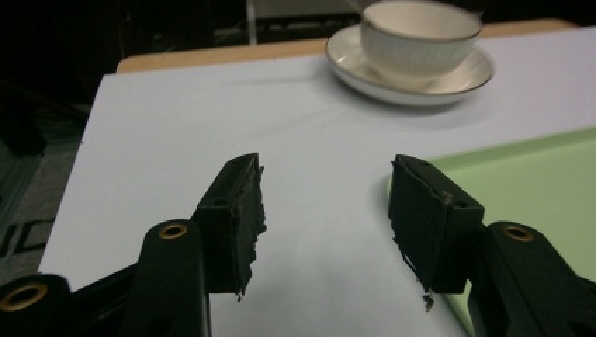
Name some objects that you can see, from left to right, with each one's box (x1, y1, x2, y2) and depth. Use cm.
- white saucer: [326, 25, 493, 107], 36.0 cm
- white teacup: [361, 0, 482, 86], 26.4 cm
- green plastic tray: [430, 128, 596, 336], 23.2 cm

